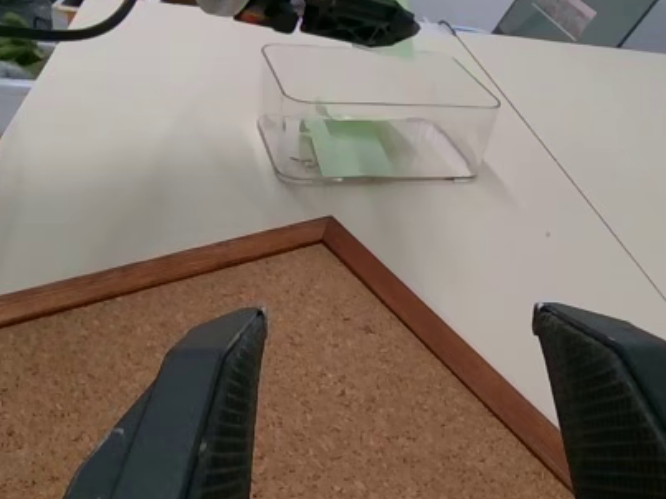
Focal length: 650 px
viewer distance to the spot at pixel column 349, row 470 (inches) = 9
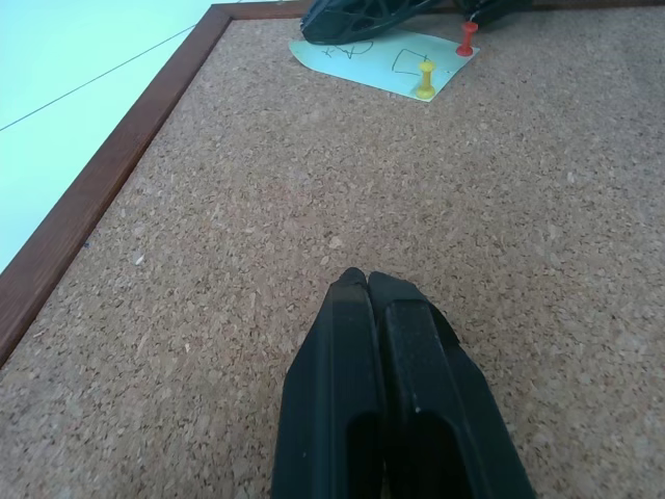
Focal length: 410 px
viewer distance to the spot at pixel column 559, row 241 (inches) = 4
